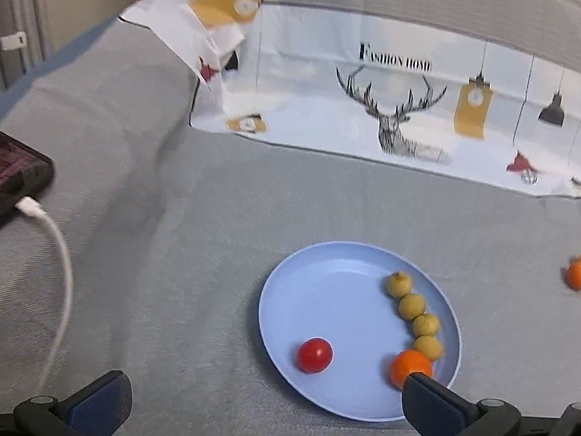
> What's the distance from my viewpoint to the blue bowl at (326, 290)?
The blue bowl at (326, 290) appears at a camera distance of 0.407 meters.
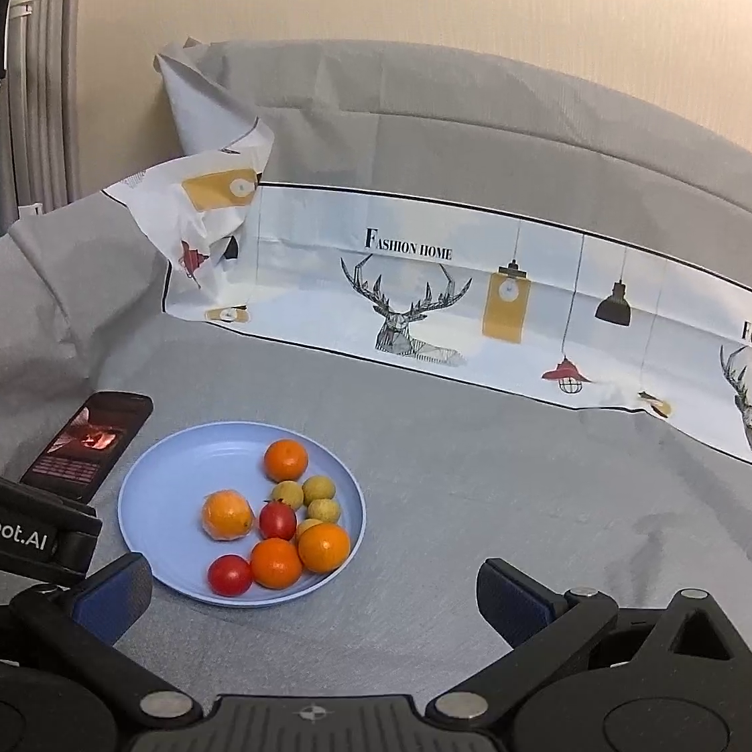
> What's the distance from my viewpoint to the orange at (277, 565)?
The orange at (277, 565) appears at a camera distance of 0.341 meters.
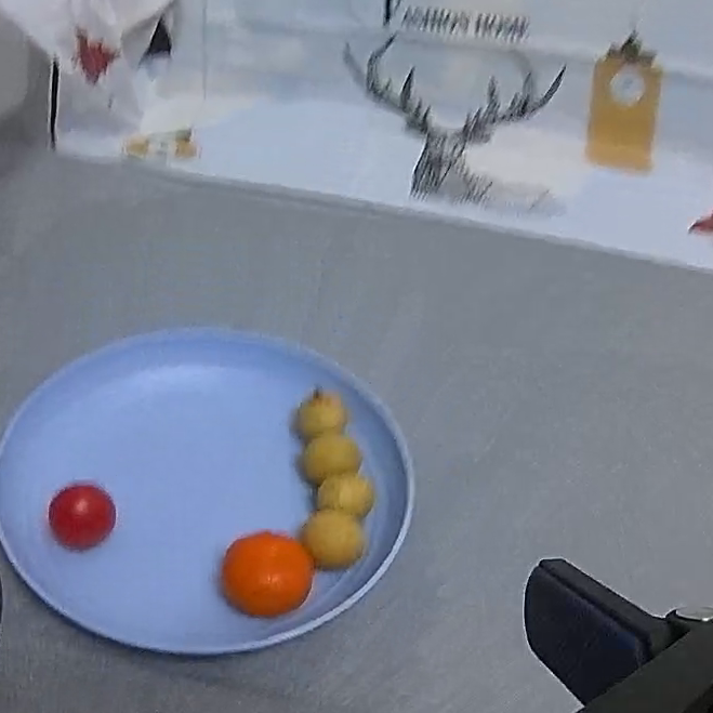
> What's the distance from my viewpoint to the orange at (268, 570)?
The orange at (268, 570) appears at a camera distance of 0.322 meters.
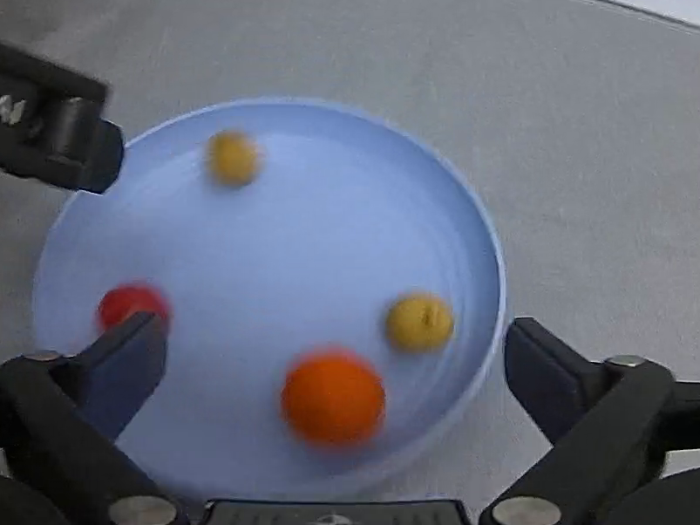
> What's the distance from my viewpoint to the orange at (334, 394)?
The orange at (334, 394) appears at a camera distance of 0.218 meters.
